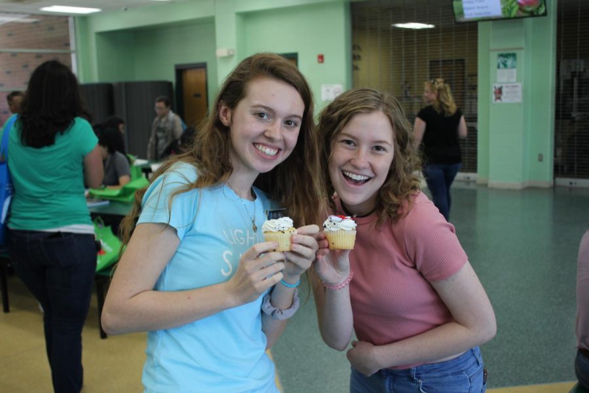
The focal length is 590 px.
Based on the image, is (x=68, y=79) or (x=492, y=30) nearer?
(x=68, y=79)

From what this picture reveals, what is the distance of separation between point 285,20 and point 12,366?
9440mm

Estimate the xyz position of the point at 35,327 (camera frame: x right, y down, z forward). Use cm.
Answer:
(-189, 95, 427)

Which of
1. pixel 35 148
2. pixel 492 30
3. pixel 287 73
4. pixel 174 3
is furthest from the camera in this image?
pixel 174 3

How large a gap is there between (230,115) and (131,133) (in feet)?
42.6

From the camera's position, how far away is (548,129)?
9.60 meters

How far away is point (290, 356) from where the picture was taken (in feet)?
11.6

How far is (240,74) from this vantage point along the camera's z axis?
145 cm

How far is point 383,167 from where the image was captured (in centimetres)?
156

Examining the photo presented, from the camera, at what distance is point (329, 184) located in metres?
1.73

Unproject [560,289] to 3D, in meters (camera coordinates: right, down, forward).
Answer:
(2.05, 0.72, 4.51)

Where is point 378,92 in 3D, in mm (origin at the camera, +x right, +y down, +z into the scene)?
(231, -287, 1611)

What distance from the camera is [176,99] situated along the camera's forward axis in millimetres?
14164

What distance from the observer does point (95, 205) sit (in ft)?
15.0

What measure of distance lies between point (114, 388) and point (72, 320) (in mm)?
715

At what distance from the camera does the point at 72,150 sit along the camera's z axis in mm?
2758

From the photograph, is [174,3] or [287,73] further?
[174,3]

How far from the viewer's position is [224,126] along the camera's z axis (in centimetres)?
151

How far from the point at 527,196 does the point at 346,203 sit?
7994 millimetres

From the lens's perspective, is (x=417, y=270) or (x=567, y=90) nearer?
(x=417, y=270)

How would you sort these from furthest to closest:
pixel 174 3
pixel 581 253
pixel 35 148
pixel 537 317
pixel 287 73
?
pixel 174 3 → pixel 537 317 → pixel 35 148 → pixel 581 253 → pixel 287 73

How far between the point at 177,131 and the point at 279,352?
665 centimetres

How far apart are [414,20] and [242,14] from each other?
11.7ft
